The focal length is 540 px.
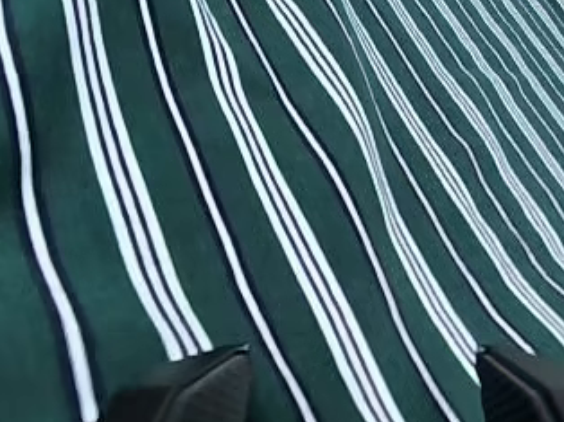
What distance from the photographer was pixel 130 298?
121 millimetres

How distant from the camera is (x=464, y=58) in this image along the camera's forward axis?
26.8 cm

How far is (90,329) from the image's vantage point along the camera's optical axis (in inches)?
4.43

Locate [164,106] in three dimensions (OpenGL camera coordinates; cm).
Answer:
(-3.0, 2.7, -15.9)

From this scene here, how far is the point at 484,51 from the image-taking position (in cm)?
28.1

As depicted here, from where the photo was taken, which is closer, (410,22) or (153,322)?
(153,322)

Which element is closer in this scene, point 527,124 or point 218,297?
point 218,297

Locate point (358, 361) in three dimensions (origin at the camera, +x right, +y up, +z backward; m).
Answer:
(0.018, -0.036, -0.127)

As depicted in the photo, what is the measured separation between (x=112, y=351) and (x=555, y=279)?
0.152 meters

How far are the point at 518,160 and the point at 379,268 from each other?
11.3 cm

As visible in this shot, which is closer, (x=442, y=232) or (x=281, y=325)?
(x=281, y=325)

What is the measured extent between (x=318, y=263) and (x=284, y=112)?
56 mm

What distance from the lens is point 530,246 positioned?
192 mm

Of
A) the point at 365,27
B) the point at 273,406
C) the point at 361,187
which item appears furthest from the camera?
the point at 365,27

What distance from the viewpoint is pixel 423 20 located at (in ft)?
0.898

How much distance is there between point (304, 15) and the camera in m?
0.222

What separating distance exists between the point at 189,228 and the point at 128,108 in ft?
0.124

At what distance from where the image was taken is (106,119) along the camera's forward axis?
0.150 m

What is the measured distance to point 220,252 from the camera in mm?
137

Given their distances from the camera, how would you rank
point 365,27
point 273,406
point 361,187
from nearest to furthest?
point 273,406 → point 361,187 → point 365,27

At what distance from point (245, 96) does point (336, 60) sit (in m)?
0.053

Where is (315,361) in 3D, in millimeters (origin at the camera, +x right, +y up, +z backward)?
(7, -35, -124)
